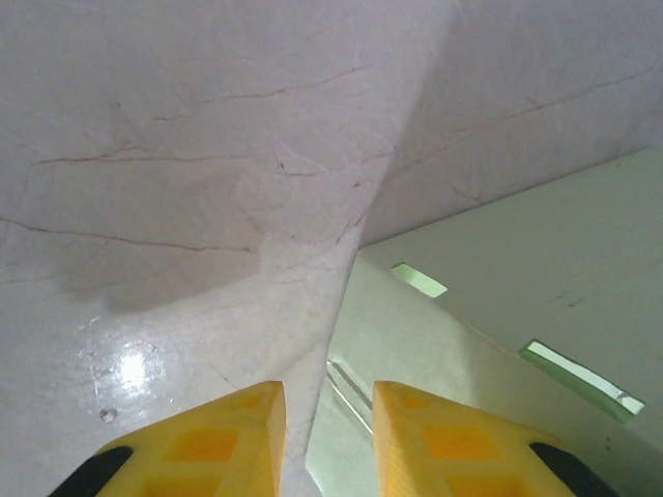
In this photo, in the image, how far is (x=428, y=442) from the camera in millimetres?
65

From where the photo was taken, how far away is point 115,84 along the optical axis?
0.094m

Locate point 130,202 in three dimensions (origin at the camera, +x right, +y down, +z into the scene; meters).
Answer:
(-0.049, -0.012, 0.102)

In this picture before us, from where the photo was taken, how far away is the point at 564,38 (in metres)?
0.141

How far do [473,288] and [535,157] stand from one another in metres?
0.079

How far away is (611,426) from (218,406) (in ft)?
0.220

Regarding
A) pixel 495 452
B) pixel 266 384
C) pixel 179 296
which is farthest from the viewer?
pixel 179 296

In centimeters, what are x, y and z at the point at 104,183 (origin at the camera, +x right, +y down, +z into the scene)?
(-5.4, -1.6, 9.9)

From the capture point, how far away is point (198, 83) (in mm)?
100

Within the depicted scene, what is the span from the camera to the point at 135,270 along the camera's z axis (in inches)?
4.23

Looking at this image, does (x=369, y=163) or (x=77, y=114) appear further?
(x=369, y=163)

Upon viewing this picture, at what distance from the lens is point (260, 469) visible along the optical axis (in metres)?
0.064

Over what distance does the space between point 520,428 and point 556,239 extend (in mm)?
68

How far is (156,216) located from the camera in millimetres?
106

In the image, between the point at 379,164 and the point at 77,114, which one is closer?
the point at 77,114

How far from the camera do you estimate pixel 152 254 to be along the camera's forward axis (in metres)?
0.108

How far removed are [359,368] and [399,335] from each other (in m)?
0.023
